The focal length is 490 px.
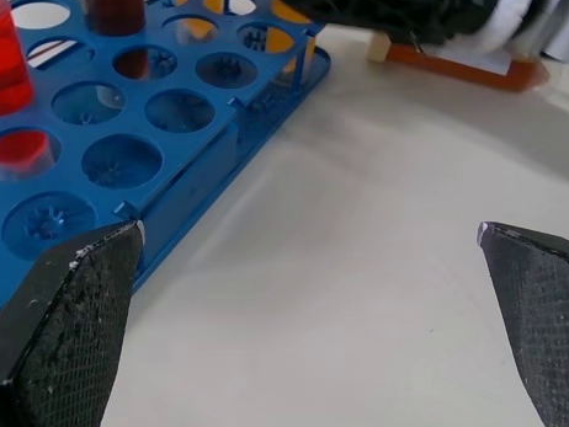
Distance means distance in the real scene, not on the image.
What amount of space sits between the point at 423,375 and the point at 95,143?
15.3 cm

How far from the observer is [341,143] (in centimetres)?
26.6

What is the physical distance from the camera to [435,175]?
25.9 cm

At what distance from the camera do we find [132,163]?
7.37 inches

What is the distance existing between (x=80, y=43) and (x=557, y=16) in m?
0.23

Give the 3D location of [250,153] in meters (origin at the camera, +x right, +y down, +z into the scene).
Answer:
(-0.017, -0.031, 0.249)

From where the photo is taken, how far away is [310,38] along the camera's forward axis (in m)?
0.25

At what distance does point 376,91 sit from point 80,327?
0.26 metres

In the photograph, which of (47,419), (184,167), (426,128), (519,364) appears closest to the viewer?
(47,419)

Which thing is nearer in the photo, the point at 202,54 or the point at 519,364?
the point at 519,364

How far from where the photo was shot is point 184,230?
8.42 inches

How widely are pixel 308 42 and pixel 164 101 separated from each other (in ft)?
0.27

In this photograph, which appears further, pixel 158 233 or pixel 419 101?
pixel 419 101

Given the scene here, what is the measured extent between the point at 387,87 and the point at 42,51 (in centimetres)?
19.6

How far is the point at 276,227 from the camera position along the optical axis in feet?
0.74

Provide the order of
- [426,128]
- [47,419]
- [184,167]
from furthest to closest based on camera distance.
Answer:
[426,128] → [184,167] → [47,419]

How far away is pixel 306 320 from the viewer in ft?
0.64

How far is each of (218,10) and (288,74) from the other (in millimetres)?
54

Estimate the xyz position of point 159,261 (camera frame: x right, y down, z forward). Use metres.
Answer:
(-0.052, 0.020, 0.203)

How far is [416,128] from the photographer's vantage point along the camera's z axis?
0.926 ft

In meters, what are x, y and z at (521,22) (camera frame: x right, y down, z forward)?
(0.114, -0.092, 0.234)

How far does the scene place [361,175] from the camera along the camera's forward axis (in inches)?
9.93

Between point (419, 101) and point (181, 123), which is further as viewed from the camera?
point (419, 101)
